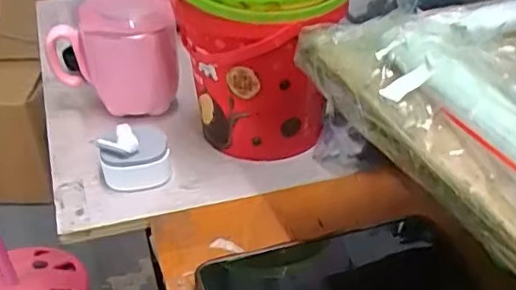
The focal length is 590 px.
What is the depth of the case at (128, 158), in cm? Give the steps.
Edges: (98, 159), (170, 159)
Real span ≈ 5.6 cm
Span in pixels = 170 - 98 = 72 px
Distance from the camera = focal length · real span / span in pixels = 590 · 5.6 / 72 = 45.9 cm
